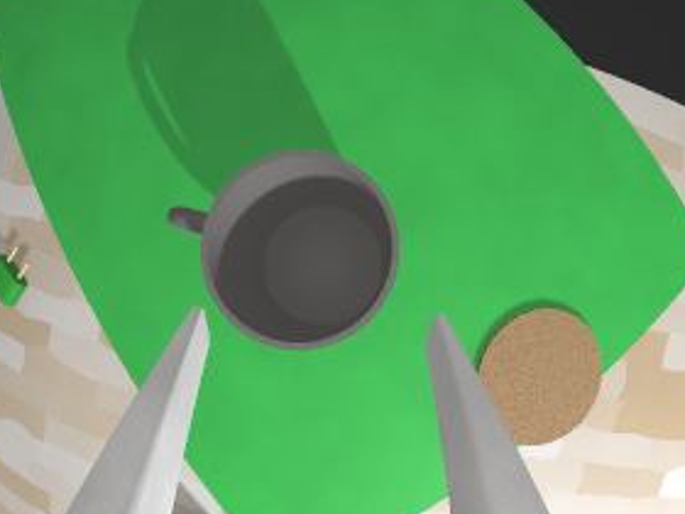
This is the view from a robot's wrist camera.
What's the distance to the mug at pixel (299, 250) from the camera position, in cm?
approx. 26.5 cm
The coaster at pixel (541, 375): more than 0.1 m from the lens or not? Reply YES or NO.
YES
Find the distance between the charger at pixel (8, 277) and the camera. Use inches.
approx. 10.3 in
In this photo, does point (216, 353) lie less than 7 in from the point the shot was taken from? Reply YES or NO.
NO
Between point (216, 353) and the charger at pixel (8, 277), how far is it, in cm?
approx. 18.1 cm
